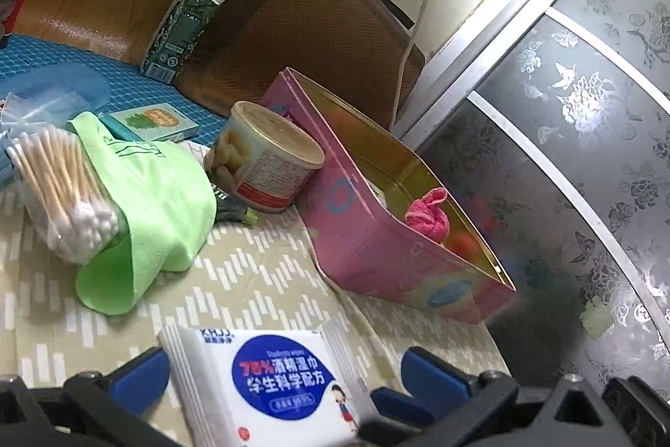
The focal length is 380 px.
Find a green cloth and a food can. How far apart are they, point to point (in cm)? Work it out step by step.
Green cloth: at (151, 215), depth ≈ 15.8 cm
Food can: at (266, 155), depth ≈ 25.6 cm
Offset across the image ≈ 7.1 cm
Depth offset = 25.6 - 15.8 = 9.8 cm
Total distance = √(offset across the image² + depth offset²) = √(7.1² + 9.8²) = 12.1 cm
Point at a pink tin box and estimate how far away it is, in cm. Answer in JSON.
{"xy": [381, 225], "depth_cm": 24.9}
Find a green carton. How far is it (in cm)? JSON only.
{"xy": [181, 35], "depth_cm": 34.7}
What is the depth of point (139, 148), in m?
0.20
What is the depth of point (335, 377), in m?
0.19
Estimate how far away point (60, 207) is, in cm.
12.7
